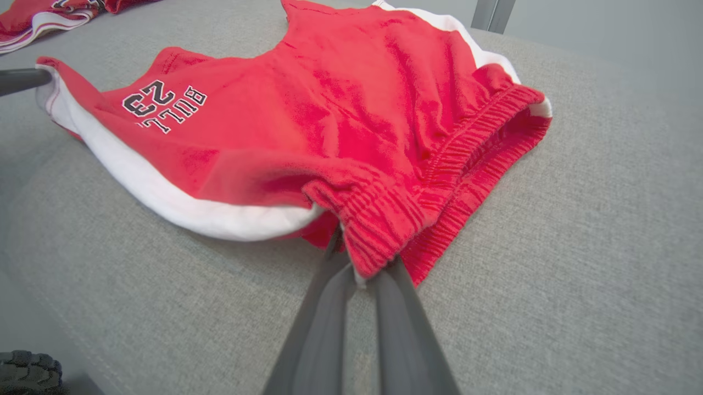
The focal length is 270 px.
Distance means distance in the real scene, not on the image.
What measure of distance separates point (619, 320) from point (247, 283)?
170mm

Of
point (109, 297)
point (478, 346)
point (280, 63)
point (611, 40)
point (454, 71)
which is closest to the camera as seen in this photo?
point (478, 346)

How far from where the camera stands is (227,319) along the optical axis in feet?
0.403

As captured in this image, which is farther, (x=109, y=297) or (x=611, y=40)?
(x=611, y=40)

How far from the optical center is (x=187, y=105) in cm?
18.6

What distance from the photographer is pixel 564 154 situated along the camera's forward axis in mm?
166

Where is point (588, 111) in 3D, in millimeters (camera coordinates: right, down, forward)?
(176, -63, 194)

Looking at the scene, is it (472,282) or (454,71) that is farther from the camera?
(454,71)

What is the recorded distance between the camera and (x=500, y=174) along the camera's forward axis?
15.1 cm

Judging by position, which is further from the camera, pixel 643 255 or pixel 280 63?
pixel 280 63

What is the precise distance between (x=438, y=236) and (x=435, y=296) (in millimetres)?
28

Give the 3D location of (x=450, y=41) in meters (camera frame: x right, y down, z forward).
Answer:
(0.067, -0.104, 0.180)

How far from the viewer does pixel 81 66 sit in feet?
0.833

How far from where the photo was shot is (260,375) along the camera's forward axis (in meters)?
0.110

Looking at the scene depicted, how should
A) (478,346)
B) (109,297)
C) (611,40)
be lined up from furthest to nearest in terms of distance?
(611,40)
(109,297)
(478,346)

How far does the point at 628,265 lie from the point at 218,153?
0.216 meters

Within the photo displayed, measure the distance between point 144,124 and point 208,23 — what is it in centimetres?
19.4

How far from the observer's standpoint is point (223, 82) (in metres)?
0.198

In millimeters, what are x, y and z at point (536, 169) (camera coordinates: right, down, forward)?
(110, -16, 159)

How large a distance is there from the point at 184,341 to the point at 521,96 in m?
0.207

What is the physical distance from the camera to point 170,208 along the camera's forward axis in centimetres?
14.4

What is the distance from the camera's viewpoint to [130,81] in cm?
23.0

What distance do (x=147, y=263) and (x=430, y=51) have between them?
21.4 cm
